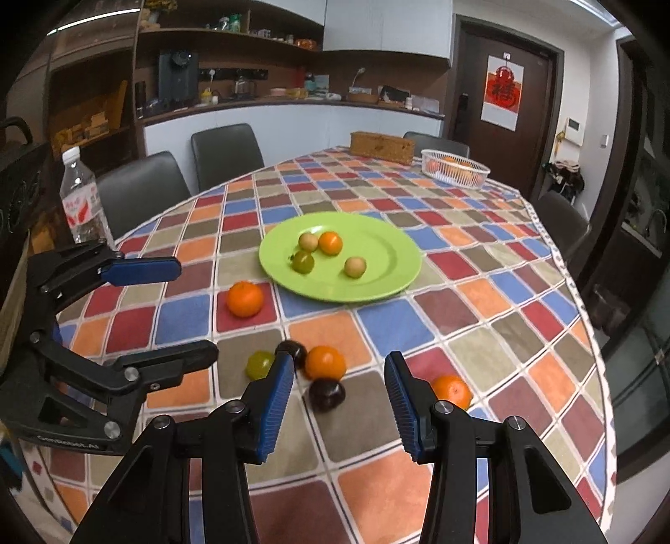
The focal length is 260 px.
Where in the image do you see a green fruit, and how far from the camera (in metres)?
[258,364], 0.199 metres

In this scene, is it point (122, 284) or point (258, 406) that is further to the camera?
point (122, 284)

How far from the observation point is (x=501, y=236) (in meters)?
0.479

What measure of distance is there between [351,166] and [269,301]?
67.3cm

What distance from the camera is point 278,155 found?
1438 mm

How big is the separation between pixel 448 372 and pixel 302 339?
14.8 cm

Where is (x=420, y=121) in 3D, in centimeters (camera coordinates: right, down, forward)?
(61.5, -125.4, 158.2)

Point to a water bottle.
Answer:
(82, 201)

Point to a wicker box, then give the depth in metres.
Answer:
[382, 147], 0.895 metres

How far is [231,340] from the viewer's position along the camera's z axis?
0.242 meters

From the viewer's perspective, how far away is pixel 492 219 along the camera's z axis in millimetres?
553

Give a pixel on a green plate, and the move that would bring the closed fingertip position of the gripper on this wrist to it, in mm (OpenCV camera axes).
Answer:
(390, 247), offset (75, -97, 246)

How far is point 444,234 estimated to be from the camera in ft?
1.473

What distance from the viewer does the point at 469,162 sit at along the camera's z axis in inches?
33.20

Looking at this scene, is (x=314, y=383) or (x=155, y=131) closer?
(x=314, y=383)

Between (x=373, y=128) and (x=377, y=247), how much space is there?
183.5cm

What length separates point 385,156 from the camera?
911mm

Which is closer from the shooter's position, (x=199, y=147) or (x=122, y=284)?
(x=122, y=284)

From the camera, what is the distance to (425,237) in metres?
0.435

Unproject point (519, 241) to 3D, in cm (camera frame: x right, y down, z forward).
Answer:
(41.1, -10.7, 47.8)

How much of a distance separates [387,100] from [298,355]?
2.222 meters
